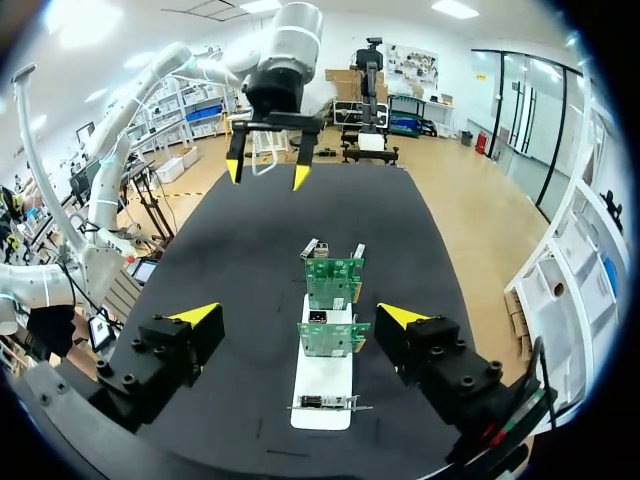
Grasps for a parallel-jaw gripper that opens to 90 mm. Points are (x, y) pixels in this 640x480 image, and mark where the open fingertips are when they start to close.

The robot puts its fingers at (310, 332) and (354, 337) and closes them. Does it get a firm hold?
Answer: No

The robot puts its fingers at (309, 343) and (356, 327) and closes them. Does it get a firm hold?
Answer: No

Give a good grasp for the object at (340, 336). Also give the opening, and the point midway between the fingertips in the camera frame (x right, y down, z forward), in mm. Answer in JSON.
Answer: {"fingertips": [[288, 338], [372, 328]], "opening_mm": 85, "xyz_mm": [25, 101, 190]}

